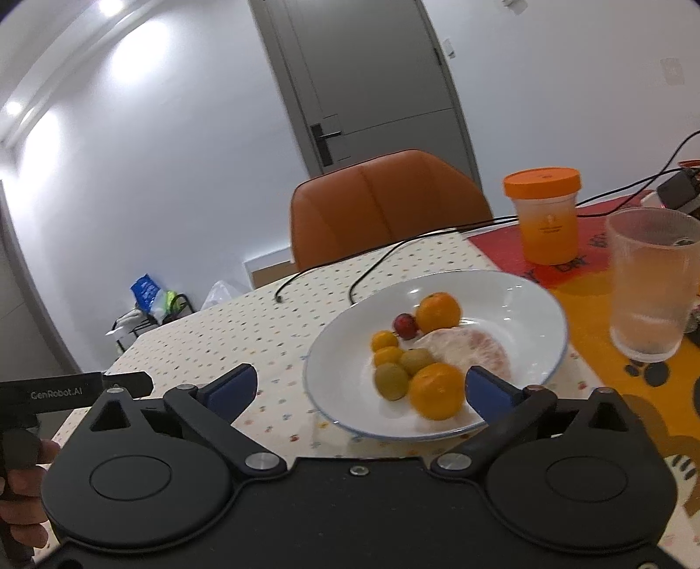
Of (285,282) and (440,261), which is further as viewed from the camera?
(285,282)

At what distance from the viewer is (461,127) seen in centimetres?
157.2

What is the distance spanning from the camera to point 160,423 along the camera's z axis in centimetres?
7.4

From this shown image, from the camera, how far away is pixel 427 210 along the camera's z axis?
758mm

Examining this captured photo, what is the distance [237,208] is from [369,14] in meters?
1.340

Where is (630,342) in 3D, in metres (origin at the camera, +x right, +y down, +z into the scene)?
(0.208, 0.039, 0.186)

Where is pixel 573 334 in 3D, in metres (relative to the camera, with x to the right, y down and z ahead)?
(0.189, 0.039, 0.244)

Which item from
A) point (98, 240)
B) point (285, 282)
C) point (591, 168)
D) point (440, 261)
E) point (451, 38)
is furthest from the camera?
point (98, 240)

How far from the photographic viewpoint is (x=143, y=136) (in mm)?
1513

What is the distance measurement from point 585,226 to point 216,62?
1916 millimetres

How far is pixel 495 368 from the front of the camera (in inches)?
8.43

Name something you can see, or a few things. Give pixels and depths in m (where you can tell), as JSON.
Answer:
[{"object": "orange", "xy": [436, 391], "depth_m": 0.198}, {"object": "ribbed glass", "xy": [652, 280]}, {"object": "orange-lidded cup", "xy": [544, 214], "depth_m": 0.332}]

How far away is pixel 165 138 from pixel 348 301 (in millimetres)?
1823

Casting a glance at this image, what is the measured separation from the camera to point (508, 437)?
6.4 cm

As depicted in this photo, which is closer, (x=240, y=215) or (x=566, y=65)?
(x=566, y=65)

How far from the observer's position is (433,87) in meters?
1.486

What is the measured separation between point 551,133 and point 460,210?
535 millimetres

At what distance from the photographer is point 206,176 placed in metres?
1.643
